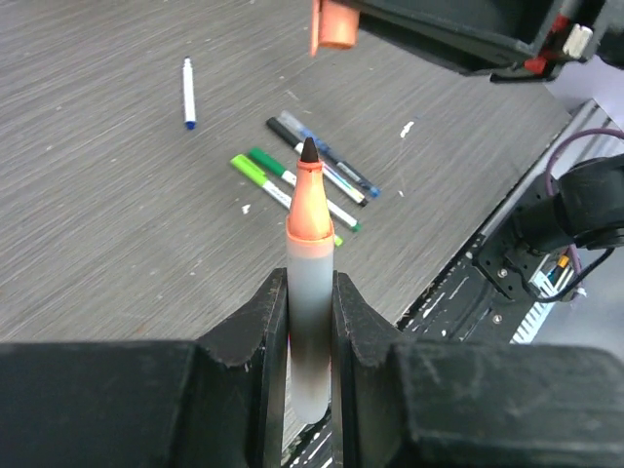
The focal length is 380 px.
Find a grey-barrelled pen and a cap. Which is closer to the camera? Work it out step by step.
Grey-barrelled pen: at (310, 210), depth ≈ 10.6 cm
Cap: at (336, 23), depth ≈ 14.4 cm
Comparison: 10.6 < 14.4
Closer: grey-barrelled pen
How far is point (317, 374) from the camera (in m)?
0.133
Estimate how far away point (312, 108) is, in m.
0.446
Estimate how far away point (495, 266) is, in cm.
45.4
